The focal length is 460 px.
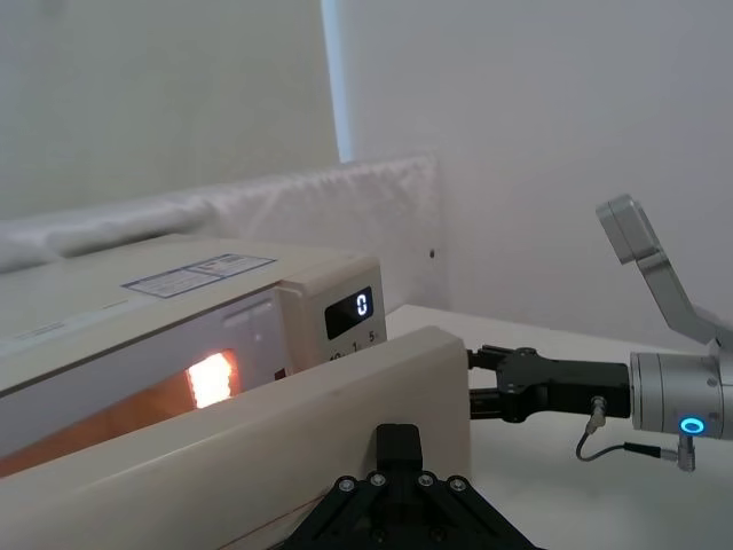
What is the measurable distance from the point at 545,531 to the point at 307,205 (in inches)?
19.73

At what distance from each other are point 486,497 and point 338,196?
0.48 m

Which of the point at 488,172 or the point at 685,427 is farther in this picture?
the point at 488,172

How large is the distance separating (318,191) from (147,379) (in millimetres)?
501

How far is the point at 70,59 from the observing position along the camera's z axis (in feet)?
1.77

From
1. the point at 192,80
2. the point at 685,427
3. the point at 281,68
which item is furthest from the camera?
the point at 281,68

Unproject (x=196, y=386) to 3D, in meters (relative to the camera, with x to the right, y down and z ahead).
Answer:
(-0.098, 0.063, 0.256)

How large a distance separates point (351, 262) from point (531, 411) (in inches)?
6.88

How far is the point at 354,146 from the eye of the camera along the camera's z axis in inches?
39.42

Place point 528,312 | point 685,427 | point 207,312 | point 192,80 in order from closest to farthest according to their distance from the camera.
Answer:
point 207,312, point 685,427, point 192,80, point 528,312

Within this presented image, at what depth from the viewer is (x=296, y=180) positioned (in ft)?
2.19

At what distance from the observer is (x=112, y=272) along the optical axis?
0.36 metres

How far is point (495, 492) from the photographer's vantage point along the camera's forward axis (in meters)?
0.42

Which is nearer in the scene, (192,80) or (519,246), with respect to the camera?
(192,80)

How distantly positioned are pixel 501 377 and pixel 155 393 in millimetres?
247

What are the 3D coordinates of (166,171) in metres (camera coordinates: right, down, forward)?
(-0.296, -0.152, 0.658)

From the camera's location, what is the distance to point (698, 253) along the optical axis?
711 mm

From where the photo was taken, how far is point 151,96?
2.060ft

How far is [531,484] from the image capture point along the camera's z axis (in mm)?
425

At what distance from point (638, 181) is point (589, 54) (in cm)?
21.8

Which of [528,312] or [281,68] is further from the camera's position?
[528,312]

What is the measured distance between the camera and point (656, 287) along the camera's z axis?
303mm

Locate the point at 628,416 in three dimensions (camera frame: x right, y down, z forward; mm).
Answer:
(185, 102, 324)
